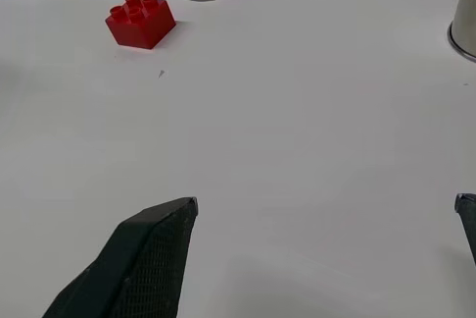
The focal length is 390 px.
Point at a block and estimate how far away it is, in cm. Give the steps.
Position in the image: (138, 24)
Edge pixels: (116, 40), (165, 1)
Size in pixels = sqrt((165 - 116)**2 + (40 - 1)**2) = 63 px
Actual size ~ 4.2 cm
Depth = focal length * actual size / size in pixels = 390 * 4.2 / 63 = 26.0 cm
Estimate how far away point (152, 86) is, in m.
0.230
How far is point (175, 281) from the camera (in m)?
0.085
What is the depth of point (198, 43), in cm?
25.1
